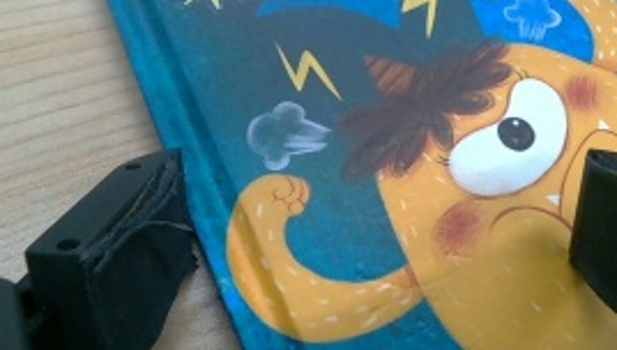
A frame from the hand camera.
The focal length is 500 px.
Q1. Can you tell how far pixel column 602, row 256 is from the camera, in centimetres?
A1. 8.3 centimetres.

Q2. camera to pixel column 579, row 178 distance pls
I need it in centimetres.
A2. 10.3 centimetres.

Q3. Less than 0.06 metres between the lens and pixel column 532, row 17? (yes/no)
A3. No.

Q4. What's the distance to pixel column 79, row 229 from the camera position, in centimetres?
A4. 6.6 centimetres.

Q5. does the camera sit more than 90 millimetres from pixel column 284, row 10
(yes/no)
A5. Yes.

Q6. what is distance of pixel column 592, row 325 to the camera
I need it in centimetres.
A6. 9.0 centimetres.

